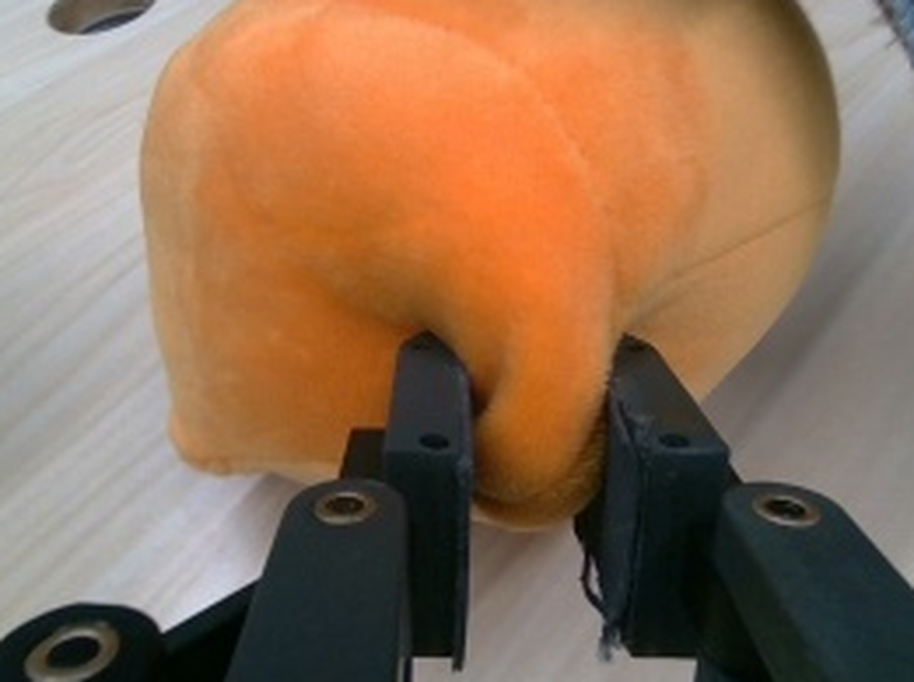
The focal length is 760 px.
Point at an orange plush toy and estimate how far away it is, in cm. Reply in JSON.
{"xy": [495, 127], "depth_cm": 8.6}
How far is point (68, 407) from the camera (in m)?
0.202
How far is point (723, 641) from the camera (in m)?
0.074
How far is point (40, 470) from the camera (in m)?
0.191
